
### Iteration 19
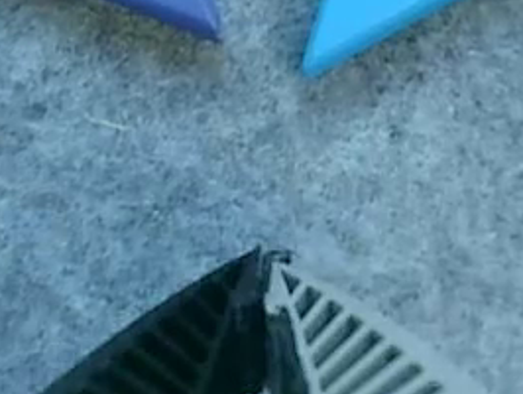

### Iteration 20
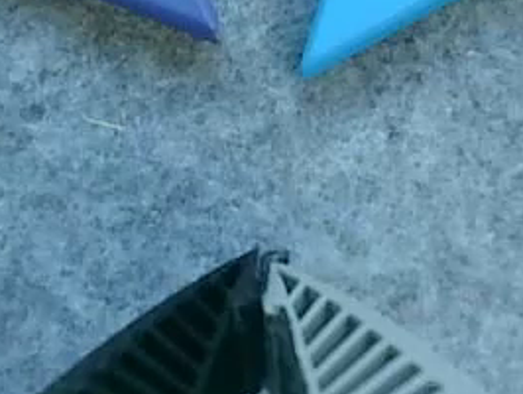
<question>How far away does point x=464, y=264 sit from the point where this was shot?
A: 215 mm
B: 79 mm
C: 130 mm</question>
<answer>C</answer>
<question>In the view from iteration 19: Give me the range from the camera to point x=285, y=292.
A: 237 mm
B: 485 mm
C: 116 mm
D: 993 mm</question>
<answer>C</answer>
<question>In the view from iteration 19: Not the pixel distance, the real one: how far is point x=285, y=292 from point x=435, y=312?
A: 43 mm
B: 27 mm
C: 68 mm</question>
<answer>B</answer>
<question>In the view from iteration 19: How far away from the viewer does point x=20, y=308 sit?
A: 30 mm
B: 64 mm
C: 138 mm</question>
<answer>C</answer>
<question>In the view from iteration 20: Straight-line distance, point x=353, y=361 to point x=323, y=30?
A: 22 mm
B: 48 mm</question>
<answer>B</answer>
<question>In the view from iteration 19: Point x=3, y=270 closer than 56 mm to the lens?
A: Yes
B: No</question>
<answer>B</answer>
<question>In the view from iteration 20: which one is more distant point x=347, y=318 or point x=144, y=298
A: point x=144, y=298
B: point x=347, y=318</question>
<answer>A</answer>
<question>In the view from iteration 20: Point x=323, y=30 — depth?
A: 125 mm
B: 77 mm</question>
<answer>A</answer>
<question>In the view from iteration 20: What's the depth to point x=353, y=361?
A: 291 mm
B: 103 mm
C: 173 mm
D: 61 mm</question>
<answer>B</answer>
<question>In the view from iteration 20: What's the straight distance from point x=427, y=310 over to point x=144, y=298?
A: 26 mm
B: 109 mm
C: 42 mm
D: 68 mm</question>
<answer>C</answer>
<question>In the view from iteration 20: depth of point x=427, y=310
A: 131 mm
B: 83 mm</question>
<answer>A</answer>
